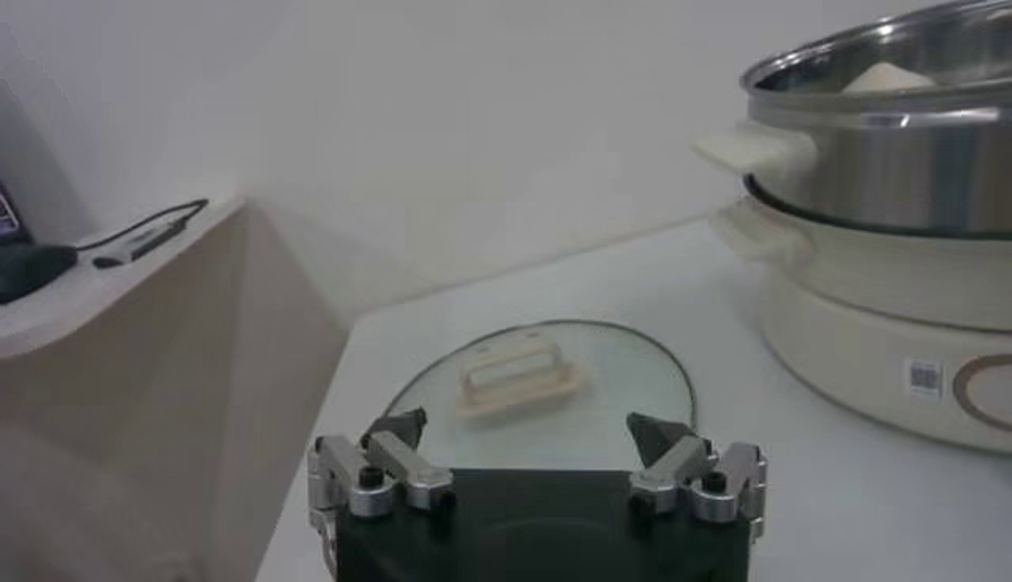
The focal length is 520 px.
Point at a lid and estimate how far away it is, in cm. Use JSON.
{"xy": [528, 397], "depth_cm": 41.9}
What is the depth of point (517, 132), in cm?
62.6
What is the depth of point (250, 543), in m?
0.91
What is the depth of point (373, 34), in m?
0.57
